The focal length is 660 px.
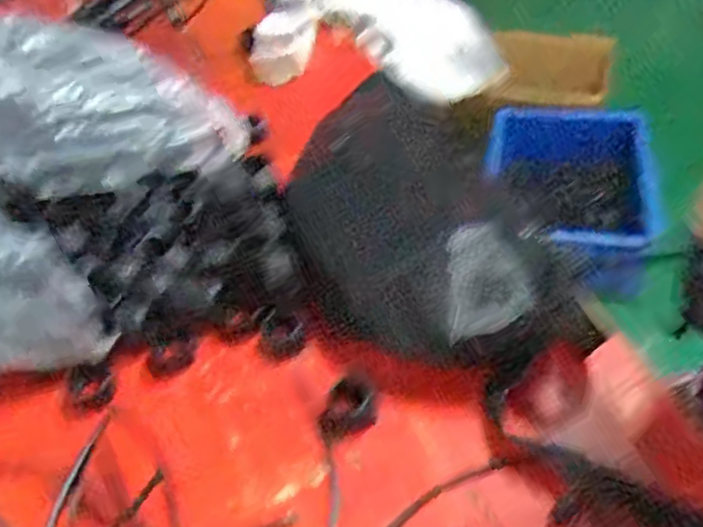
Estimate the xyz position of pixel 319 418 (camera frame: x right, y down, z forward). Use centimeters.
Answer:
(-2.0, 9.6, 40.5)

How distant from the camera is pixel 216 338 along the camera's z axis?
46.1 centimetres

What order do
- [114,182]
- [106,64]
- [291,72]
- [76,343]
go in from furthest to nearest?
[291,72] > [106,64] > [114,182] > [76,343]

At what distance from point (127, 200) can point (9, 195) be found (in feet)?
0.287

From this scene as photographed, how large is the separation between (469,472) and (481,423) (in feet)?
0.105

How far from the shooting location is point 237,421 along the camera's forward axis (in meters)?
0.419

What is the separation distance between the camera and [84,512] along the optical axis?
37.9 cm

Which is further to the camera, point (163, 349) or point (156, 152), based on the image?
point (156, 152)

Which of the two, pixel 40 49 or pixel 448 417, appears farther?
pixel 40 49

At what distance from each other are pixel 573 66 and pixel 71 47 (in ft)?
4.728

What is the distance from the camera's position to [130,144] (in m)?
0.550

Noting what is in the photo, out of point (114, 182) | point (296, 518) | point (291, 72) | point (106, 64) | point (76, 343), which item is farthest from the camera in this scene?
point (291, 72)

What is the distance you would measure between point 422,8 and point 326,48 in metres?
0.779

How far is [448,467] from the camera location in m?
0.377

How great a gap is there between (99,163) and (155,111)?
0.229 feet

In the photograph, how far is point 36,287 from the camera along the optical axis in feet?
1.390

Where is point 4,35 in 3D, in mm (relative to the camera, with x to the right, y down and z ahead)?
(-307, -202, 582)

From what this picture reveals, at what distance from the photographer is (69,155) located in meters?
0.537

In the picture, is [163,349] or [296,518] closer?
[296,518]

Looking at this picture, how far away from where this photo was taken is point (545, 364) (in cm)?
40.7

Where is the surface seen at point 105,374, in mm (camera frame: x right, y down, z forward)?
(-164, 74, 438)

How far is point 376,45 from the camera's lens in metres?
0.898

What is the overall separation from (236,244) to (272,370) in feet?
0.338
